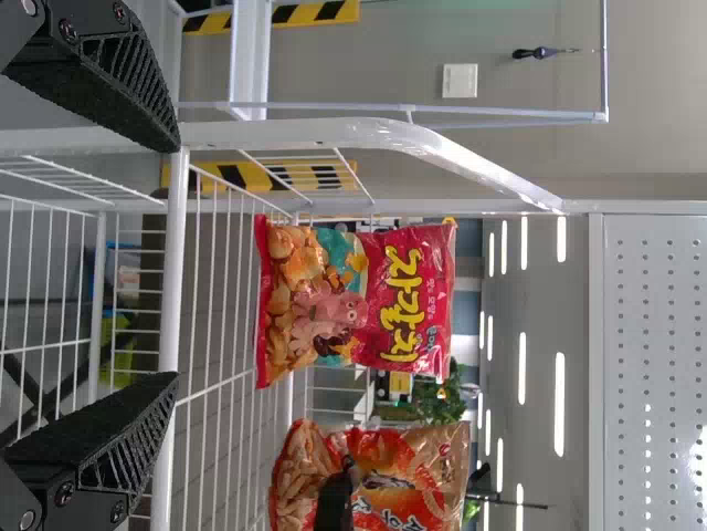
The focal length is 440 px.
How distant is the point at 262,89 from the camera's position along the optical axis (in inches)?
59.27

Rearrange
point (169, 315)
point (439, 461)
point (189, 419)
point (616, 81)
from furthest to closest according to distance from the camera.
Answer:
point (616, 81) → point (189, 419) → point (439, 461) → point (169, 315)

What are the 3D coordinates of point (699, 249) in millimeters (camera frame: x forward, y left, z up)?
(459, -371, 13)

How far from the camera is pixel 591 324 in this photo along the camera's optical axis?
0.472 metres

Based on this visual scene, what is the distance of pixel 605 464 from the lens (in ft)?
1.513

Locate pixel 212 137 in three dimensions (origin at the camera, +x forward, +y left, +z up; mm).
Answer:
(284, 92, 81)

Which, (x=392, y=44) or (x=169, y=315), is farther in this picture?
(x=392, y=44)

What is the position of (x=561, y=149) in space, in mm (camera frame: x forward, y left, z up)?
(1452, -704, 375)

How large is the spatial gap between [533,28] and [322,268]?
1.490 m

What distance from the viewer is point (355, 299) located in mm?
436

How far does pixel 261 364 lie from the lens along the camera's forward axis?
0.438 metres

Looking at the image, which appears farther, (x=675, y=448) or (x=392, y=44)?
(x=392, y=44)

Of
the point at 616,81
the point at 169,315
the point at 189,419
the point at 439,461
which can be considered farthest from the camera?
the point at 616,81

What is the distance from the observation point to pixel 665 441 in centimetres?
45.4

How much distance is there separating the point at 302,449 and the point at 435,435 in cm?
13.1

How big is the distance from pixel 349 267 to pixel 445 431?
18.8 cm

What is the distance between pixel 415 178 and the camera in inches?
61.62

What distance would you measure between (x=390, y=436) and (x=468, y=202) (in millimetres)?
271

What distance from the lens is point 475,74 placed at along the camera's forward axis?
4.979 feet

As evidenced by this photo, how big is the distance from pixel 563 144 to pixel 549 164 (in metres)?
0.081

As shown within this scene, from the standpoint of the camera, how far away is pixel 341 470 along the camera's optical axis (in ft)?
1.430

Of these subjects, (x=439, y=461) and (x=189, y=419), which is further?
(x=189, y=419)

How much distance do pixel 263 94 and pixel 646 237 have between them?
1.335 m
